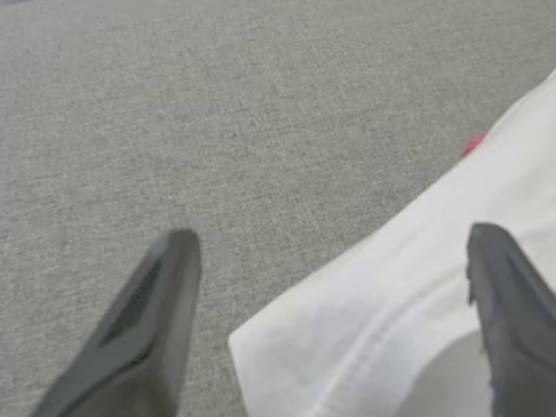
What's the camera's distance to the surface at [121, 14] in cm? Round it. -> 34 cm
Is the surface at [273, 367] more remote from the camera than the surface at [433, 136]? (Y/N) -> N
Which sits closer to the camera, the surface at [196, 13] or the surface at [540, 148], in this frame? -> The surface at [540, 148]
